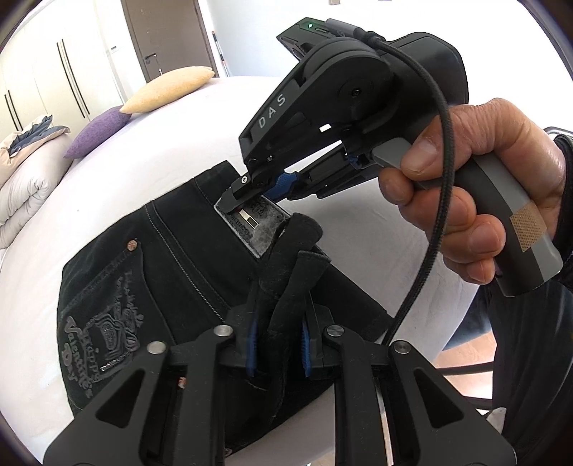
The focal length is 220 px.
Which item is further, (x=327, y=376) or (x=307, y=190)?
(x=307, y=190)

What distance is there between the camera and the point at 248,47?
72.09 inches

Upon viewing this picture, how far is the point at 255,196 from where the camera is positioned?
0.16 metres

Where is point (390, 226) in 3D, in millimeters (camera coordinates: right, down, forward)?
(95, -4, 181)

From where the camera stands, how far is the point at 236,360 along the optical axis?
0.219 feet

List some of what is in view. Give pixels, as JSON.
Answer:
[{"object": "black denim pants", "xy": [172, 272]}]

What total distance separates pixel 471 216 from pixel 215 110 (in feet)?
1.98

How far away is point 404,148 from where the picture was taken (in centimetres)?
9.0

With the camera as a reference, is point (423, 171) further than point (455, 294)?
No

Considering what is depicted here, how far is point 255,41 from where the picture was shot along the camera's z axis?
167.9 cm

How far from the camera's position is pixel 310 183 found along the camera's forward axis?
0.534 ft

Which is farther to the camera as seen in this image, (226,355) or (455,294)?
(455,294)

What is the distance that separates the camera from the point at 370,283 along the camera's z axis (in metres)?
0.15

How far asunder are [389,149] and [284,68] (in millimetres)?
2205

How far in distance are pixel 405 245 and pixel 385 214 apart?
37mm

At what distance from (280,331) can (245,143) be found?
0.10m

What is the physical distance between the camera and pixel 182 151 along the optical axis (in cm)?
38.1

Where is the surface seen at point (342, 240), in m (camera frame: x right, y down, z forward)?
(0.049, 0.008, 0.182)
